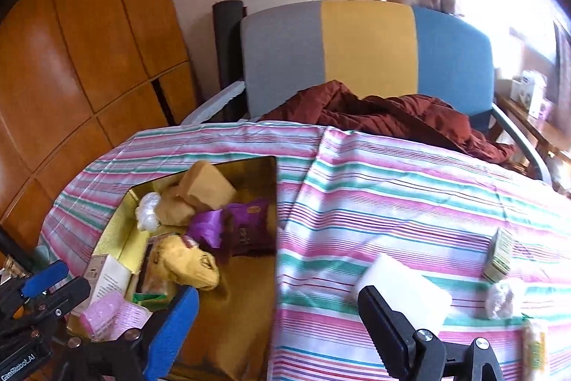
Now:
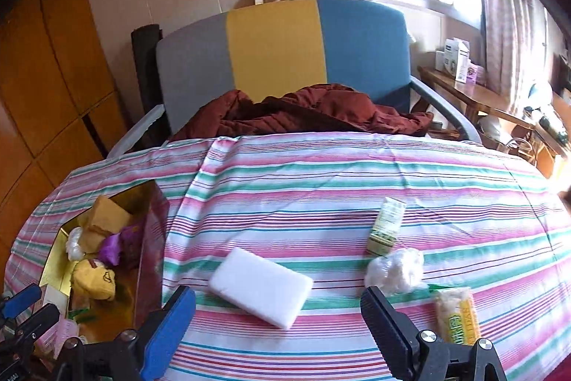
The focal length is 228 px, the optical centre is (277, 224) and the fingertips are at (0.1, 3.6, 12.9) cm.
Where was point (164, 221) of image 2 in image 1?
[279, 206]
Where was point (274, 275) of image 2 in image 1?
[422, 288]
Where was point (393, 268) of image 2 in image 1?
[509, 294]
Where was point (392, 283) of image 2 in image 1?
[505, 309]
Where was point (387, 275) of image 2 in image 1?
[504, 301]
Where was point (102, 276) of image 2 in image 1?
[199, 260]
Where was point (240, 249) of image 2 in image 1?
[386, 256]
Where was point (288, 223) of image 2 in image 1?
[420, 234]
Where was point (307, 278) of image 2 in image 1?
[448, 295]
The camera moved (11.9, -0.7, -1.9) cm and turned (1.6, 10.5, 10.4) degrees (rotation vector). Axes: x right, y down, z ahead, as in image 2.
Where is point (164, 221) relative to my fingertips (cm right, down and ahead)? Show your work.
Same point in image 1: (279, 206)
Lens distortion: too large to triangulate
Estimated depth: about 31.2 cm
Right of the camera: about -17.0 cm
Down from the camera: about -0.4 cm
Offset = (right, down, depth) - fingertips = (-17.0, -0.4, 31.2) - (0.1, 3.6, 12.9) = (-17.1, -4.0, 18.3) cm
Between the fingers? no
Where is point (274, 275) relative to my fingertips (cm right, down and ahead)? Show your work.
Same point in image 1: (422, 288)
Lens distortion: too large to triangulate
Estimated depth: about 22.4 cm
Right of the camera = (x - centre x) * depth / focal length = (274 - 277) * 22.4 / 228 = -0.3 cm
Down from the camera = (y - centre y) * depth / focal length = (275 - 224) * 22.4 / 228 = 5.0 cm
Offset = (right, down, depth) - fingertips = (-0.3, 5.0, 22.4) - (0.1, 3.6, 12.9) = (-0.4, 1.4, 9.5) cm
Between the fingers? no
